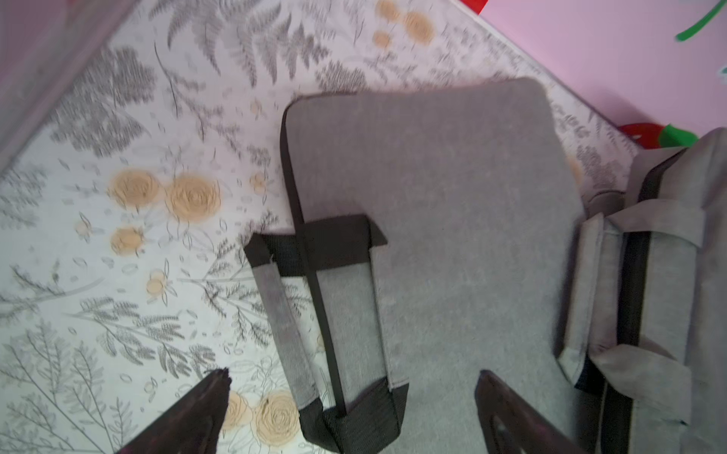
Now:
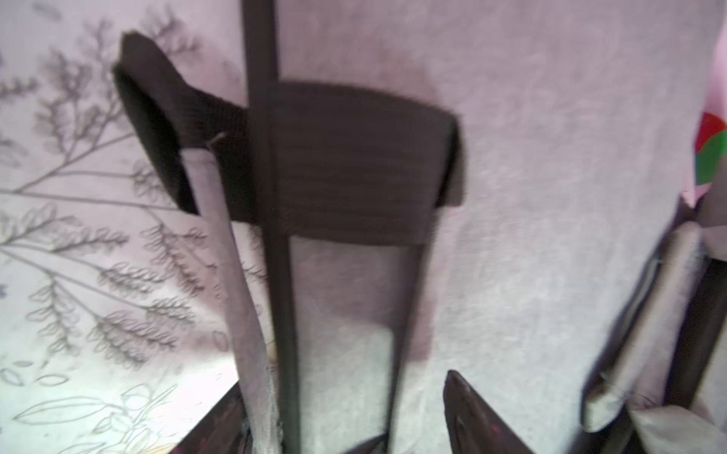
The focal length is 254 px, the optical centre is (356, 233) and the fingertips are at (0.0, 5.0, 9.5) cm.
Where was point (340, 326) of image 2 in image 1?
[344, 308]
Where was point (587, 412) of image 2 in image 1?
[562, 369]
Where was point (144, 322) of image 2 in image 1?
[267, 326]
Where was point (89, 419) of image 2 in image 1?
[250, 372]
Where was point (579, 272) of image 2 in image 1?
[493, 264]
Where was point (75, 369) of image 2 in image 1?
[245, 347]
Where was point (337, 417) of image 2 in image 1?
[355, 361]
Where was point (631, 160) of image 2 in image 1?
[500, 195]
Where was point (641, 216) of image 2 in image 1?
[535, 221]
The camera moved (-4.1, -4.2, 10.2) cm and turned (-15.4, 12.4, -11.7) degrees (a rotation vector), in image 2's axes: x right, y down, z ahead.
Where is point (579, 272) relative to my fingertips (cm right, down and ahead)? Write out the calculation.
In image 1: (493, 264)
Lens distortion: small
With the camera's turn undone = (493, 264) rotated by (15.4, -12.4, 11.7) degrees = (426, 215)
Parallax in x = 426 - 579 = -153 px
Pixels from centre = 426 - 356 = 70 px
Depth = (focal length × move right - pixels from centre × move ahead) / parallax = (254 × (-4.1) - 70 × 10.2) / (-153) = (-1041.4 - 714) / (-153) = -1755.4 / (-153) = 11.5 cm
Right of the camera ≈ 10.2 cm
Down from the camera ≈ 1.6 cm
From the fingertips = (right, down, depth) - fingertips = (10.2, 1.6, 11.5) - (0.0, 5.0, 9.5) = (10.2, -3.4, 2.0) cm
Between the fingers? no
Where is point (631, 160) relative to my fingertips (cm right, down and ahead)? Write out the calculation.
In image 1: (500, 195)
Lens distortion: small
With the camera's turn undone = (500, 195) rotated by (15.4, -12.4, 11.7) degrees = (452, 153)
Parallax in x = 452 - 631 = -179 px
Pixels from centre = 452 - 356 = 96 px
Depth = (focal length × move right - pixels from centre × move ahead) / parallax = (254 × (-4.1) - 96 × 10.2) / (-179) = (-1041.4 - 979.2) / (-179) = -2020.6 / (-179) = 11.3 cm
Right of the camera ≈ 12.3 cm
Down from the camera ≈ -3.1 cm
From the fingertips = (right, down, depth) - fingertips = (12.3, -3.1, 11.3) - (0.0, 5.0, 9.5) = (12.3, -8.1, 1.8) cm
Between the fingers? no
